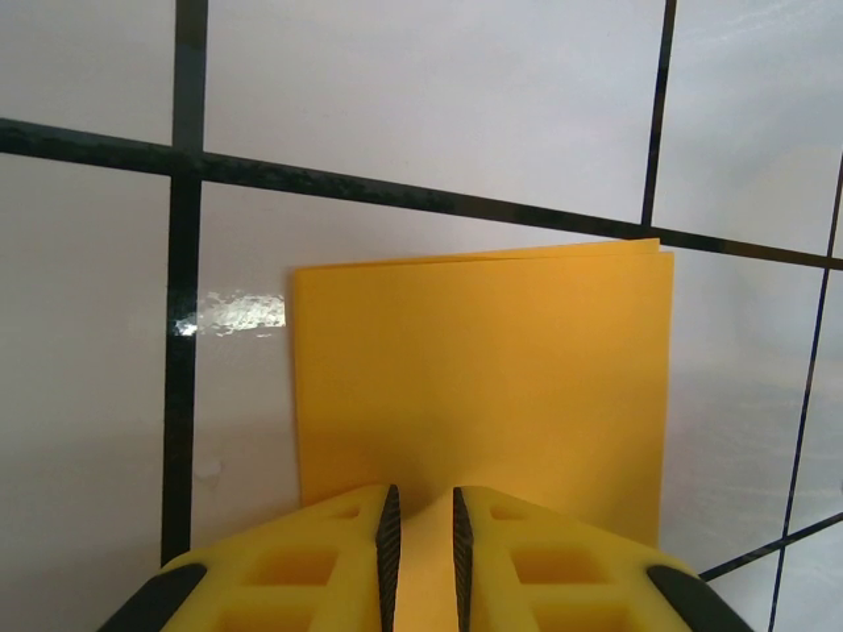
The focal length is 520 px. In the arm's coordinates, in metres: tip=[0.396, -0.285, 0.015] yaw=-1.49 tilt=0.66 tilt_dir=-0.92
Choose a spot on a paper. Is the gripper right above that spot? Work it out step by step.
Paper: pixel (498, 371)
Spot straight below the gripper: (413, 499)
Offset right in the image: about 0.019 m
Offset up in the image: about 0.023 m
Image right, in the arm's axes = (cos(yaw), sin(yaw)) = (cos(-1.49), sin(-1.49)) = (0.081, -0.997)
Image up, in the arm's axes = (-sin(yaw), cos(yaw)) = (0.997, 0.081)
Move = offset right * image right + offset up * image up = 0.019 * (0.081, -0.997) + 0.023 * (0.997, 0.081) = (0.024, -0.017) m
Target = tip + move = (0.396, -0.285) + (0.024, -0.017) = (0.420, -0.302) m
Length of the move = sqrt(0.024^2 + (-0.017)^2) = 0.029 m
Lined up (within 0.02 m)? 0.029 >= 0.02, so no
